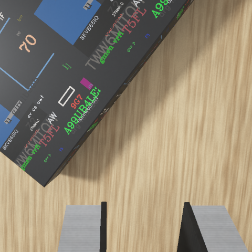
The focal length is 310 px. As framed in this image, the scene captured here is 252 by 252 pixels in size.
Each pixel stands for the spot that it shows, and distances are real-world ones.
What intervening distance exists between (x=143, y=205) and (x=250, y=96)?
0.100 metres

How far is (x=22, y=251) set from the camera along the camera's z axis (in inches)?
9.01

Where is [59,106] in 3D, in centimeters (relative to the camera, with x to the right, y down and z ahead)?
(-3.9, -1.1, 17.9)

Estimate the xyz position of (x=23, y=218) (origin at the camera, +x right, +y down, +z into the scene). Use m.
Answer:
(-0.076, 0.069, 0.225)

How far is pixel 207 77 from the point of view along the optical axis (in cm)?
19.4

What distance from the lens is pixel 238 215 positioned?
204 millimetres

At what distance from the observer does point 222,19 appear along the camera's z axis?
0.188m

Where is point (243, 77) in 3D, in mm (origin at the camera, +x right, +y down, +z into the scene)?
(73, -30, 191)

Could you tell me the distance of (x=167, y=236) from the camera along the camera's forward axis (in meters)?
0.212

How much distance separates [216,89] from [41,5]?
0.384 feet

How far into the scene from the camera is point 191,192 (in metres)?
0.206

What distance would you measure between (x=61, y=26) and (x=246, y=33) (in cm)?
11.1

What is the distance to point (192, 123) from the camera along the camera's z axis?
0.199 meters

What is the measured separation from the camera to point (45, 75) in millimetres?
178

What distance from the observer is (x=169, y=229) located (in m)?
0.211
